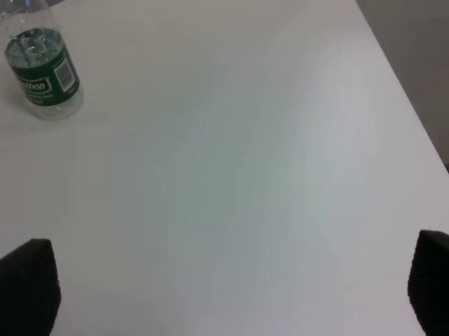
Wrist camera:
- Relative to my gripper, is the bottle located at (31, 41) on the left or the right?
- For the bottle located at (31, 41), it's left.
